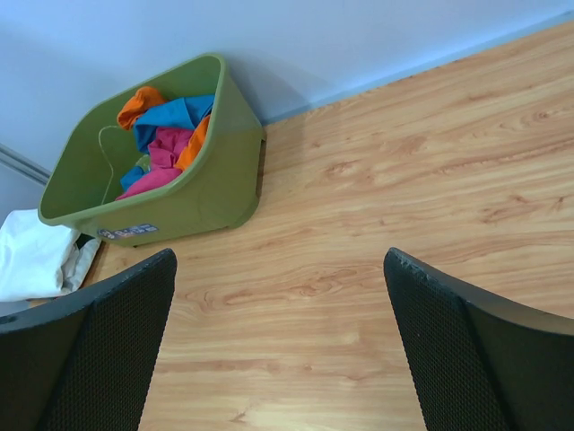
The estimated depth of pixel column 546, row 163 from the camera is 40.7 centimetres.
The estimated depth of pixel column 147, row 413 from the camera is 50.3 centimetres.
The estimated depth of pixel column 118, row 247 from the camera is 72.6 centimetres.
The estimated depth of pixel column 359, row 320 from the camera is 42.5 centimetres.
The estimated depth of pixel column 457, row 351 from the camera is 9.0 centimetres.
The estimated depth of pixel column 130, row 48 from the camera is 59.0 centimetres.
